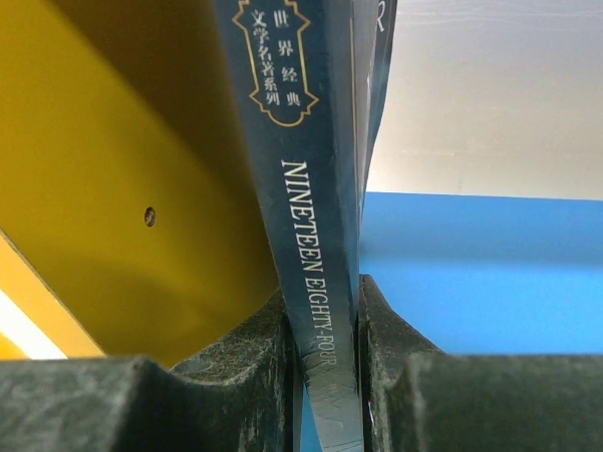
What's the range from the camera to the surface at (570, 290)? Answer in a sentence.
I'd estimate 23.4 cm.
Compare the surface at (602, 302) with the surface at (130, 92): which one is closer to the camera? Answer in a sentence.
It looks like the surface at (130, 92) is nearer.
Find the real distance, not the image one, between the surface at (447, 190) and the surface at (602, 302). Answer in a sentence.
It's about 21.5 cm.
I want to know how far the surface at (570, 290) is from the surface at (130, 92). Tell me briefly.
Roughly 24.2 cm in a straight line.
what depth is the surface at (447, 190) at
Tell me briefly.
Depth: 42.4 cm.
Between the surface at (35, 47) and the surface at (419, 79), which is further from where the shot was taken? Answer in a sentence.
The surface at (419, 79) is further away.
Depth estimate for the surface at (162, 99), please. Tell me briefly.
12.2 cm or so.
